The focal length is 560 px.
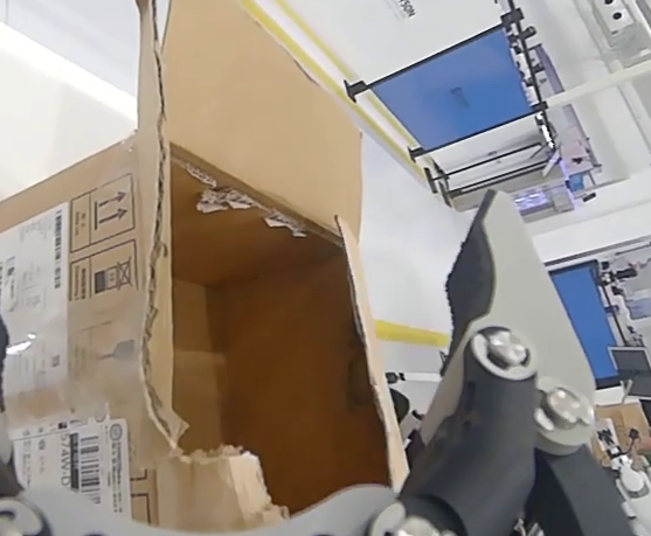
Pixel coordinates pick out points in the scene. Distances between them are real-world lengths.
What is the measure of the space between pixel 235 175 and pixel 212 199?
3.1 centimetres

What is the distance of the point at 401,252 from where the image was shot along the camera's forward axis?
155.85 inches

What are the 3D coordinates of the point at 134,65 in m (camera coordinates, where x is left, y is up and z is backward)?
(0.595, 0.641, -1.651)

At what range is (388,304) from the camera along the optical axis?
337.4 centimetres

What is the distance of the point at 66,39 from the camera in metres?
1.366

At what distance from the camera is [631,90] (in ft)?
25.001

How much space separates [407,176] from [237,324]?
4.384m

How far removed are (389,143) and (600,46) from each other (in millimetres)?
4516

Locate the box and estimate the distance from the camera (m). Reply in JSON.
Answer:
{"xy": [255, 277], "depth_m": 0.584}

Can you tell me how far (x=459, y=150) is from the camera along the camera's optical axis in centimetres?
542.3

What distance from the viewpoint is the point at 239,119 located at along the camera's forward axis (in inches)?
14.69

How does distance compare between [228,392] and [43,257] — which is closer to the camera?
[43,257]

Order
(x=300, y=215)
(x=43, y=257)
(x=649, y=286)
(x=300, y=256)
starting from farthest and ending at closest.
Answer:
(x=649, y=286), (x=300, y=256), (x=300, y=215), (x=43, y=257)

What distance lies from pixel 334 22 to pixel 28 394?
3138 mm

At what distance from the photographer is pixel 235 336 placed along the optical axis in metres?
0.586

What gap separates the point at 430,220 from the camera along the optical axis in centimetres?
510.0

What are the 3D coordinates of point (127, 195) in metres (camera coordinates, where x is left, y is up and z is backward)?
(0.101, 0.036, -0.279)
